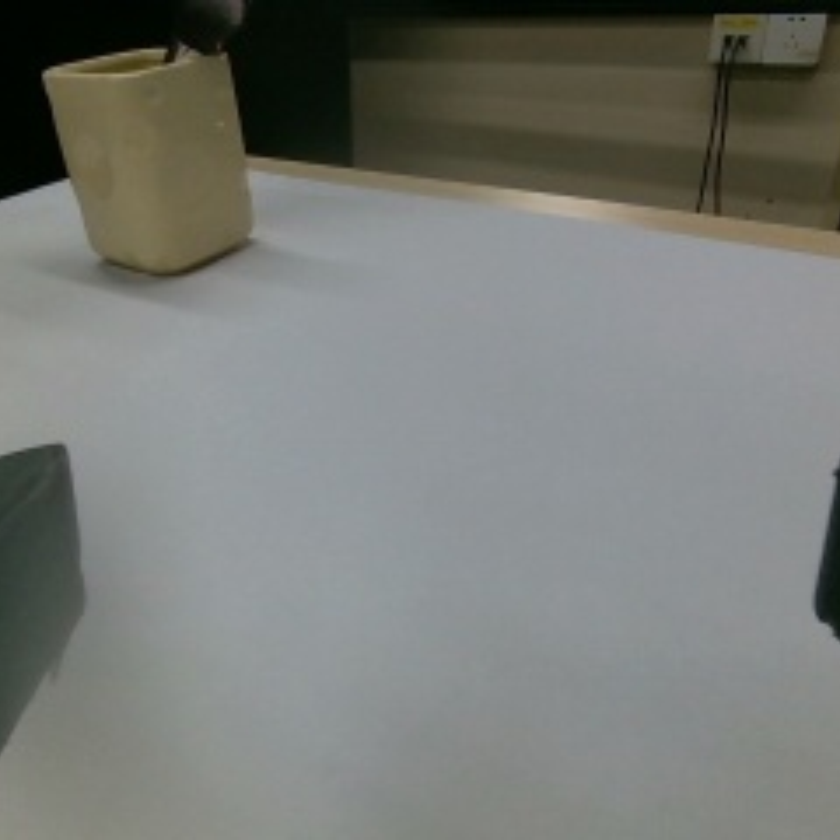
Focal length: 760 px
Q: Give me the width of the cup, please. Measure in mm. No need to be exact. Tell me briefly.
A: 96 mm wide.
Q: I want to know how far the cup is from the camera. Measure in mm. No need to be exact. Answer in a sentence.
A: I'd estimate 383 mm.
